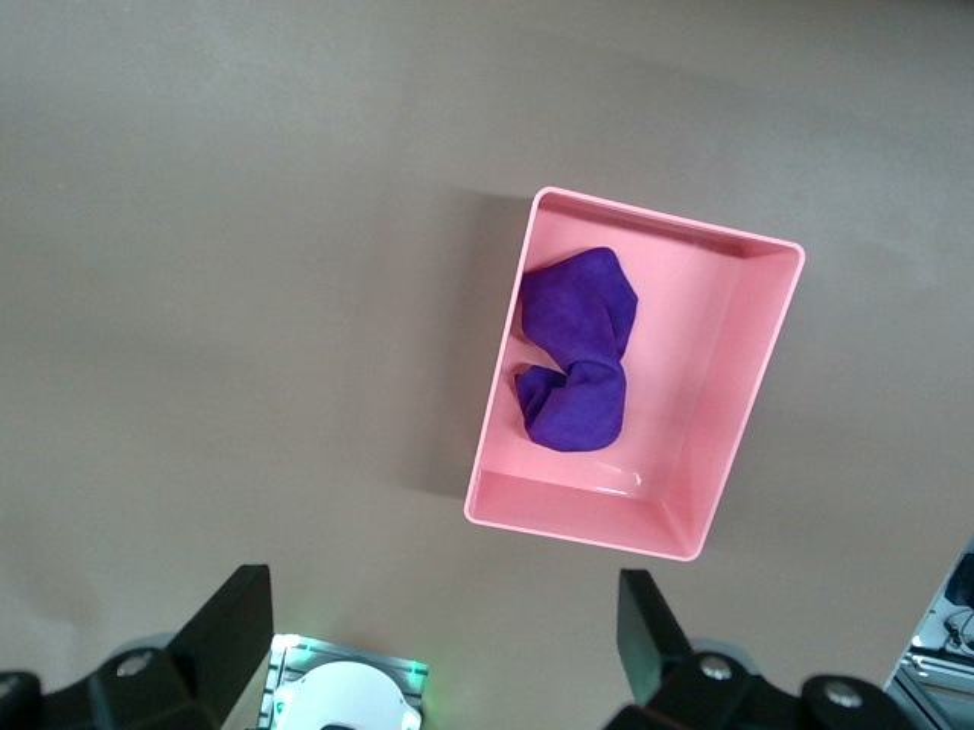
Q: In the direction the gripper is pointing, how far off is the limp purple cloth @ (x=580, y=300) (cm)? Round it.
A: 41
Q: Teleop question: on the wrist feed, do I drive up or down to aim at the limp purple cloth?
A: up
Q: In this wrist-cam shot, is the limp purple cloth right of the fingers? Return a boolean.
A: True
